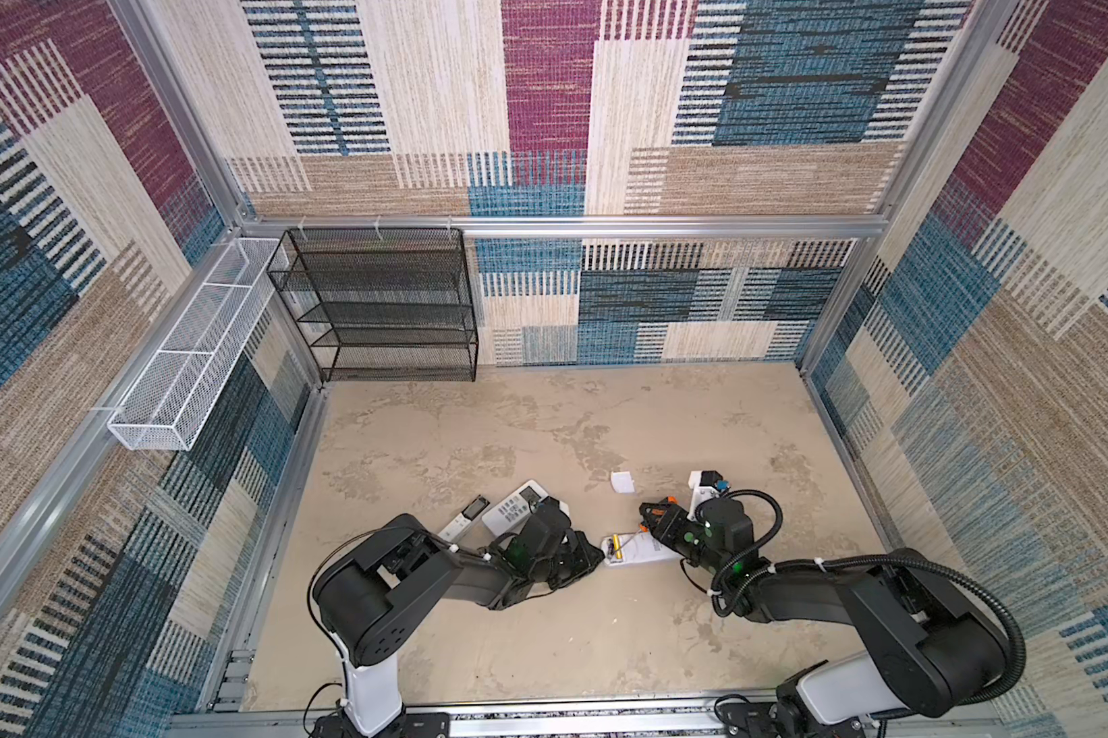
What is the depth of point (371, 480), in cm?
104.1
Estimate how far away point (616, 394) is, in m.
1.20
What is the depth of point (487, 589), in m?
0.65
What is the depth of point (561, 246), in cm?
104.0
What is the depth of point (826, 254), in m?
1.07
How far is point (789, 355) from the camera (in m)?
1.29
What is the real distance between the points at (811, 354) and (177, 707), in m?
1.43
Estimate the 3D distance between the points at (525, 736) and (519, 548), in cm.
28.1
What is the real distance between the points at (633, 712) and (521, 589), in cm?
27.6
